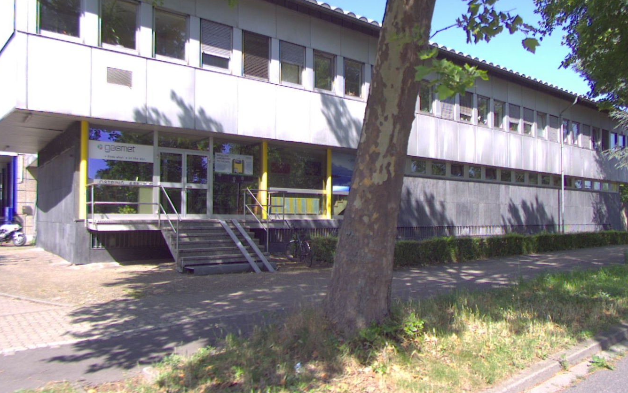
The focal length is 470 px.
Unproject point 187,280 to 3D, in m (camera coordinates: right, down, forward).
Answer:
(-2.80, 1.78, 10.20)

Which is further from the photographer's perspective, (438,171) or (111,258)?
(438,171)

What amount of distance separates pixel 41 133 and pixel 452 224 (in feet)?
58.5

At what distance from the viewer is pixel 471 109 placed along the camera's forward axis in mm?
23407

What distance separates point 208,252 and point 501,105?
19198mm

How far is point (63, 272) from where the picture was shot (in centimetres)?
1164

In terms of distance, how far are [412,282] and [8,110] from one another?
1096 cm

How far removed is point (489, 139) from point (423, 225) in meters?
6.18

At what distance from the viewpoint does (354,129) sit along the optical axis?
1852cm

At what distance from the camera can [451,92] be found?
3.35m

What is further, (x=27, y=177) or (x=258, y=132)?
(x=27, y=177)

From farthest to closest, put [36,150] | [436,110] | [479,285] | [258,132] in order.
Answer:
1. [436,110]
2. [36,150]
3. [258,132]
4. [479,285]

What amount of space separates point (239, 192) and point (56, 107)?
652cm

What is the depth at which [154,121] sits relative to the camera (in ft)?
44.8

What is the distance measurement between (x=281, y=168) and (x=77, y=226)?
376 inches

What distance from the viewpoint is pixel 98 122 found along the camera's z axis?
1343 cm

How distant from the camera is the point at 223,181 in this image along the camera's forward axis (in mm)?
16262

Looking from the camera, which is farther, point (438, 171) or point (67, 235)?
point (438, 171)

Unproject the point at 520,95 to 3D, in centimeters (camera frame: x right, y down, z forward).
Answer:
(1139, -533, 2617)

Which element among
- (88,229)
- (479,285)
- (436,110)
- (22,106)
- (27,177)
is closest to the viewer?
(479,285)

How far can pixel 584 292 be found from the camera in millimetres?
8081

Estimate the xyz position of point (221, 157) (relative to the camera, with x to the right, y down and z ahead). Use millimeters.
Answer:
(-3168, -1256, 15848)

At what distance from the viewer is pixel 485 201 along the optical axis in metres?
24.7
